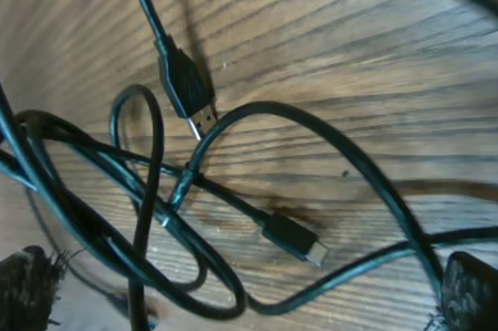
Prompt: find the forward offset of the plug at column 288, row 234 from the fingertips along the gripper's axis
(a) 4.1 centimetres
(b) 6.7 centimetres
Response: (b)

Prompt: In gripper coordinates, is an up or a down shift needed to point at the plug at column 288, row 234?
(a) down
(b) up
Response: (a)

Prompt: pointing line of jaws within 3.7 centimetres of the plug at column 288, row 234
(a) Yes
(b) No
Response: (b)

